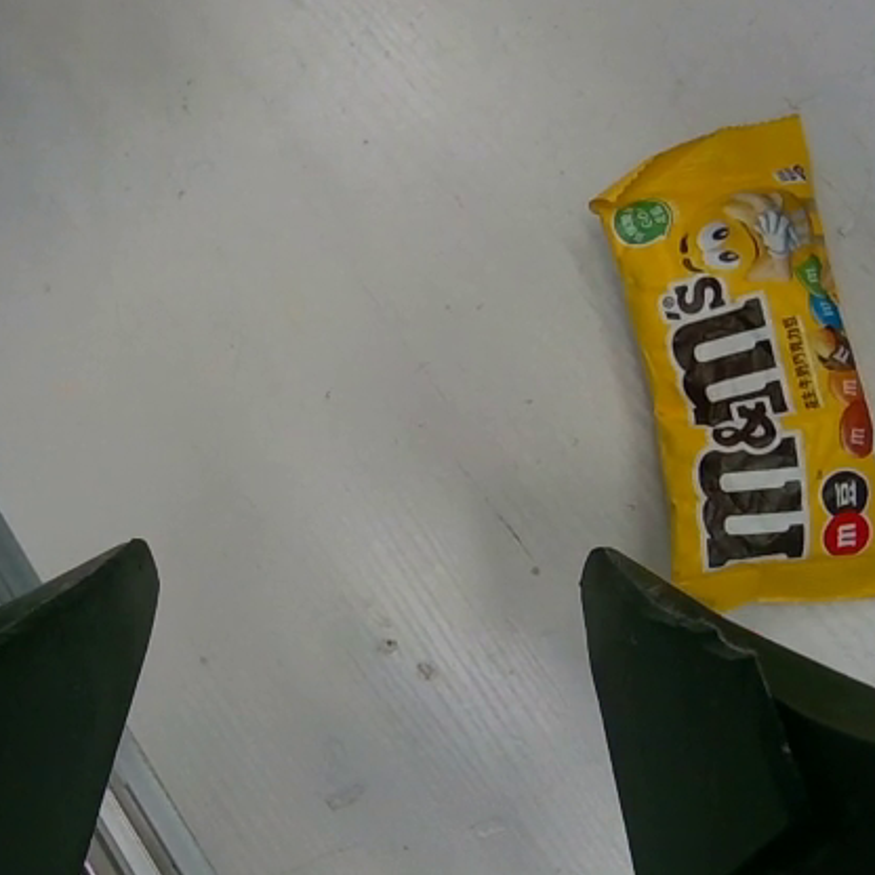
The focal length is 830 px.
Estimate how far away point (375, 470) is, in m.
0.272
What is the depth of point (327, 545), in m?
0.276
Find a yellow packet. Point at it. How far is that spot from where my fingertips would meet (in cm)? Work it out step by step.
Where the fingertips would meet: pixel (367, 567), depth ≈ 14.9 cm
Yellow packet: pixel (764, 369), depth ≈ 21.9 cm
Ahead = object depth − fingertip depth = 21.9 − 14.9 = 7.0 cm
Right of the fingertips ≈ 10.3 cm
Down from the fingertips ≈ -4.5 cm
Distance = √(ahead² + right² + down²) = √(7.0² + 10.3² + (-4.5)²) = 13.2 cm
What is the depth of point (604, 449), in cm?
25.0
